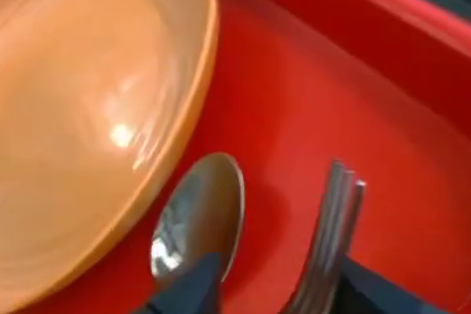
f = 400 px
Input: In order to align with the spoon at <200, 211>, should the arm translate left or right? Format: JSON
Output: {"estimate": "left"}
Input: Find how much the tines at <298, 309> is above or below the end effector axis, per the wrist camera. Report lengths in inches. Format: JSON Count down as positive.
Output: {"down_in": 0.2}
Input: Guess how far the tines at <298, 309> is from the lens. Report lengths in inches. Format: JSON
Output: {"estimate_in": 3.9}
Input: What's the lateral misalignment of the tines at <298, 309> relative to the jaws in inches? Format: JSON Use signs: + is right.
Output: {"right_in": 0.2}
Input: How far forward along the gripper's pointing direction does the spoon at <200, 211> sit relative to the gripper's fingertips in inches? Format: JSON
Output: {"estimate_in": 1.7}
